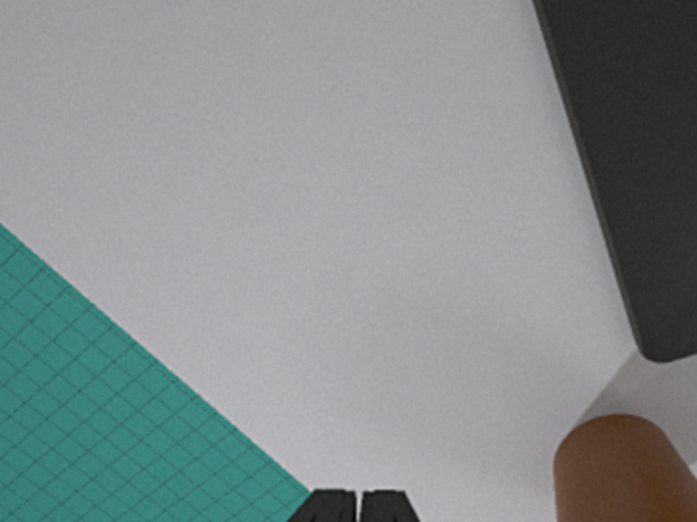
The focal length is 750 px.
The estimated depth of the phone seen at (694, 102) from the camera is 9.3 in.
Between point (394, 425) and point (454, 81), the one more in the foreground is point (454, 81).
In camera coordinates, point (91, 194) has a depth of 10.9 in.
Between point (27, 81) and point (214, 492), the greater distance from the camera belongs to point (214, 492).
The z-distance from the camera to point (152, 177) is 10.7 in.
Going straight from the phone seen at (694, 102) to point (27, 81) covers 8.6 in.
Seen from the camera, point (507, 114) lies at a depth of 9.9 in.
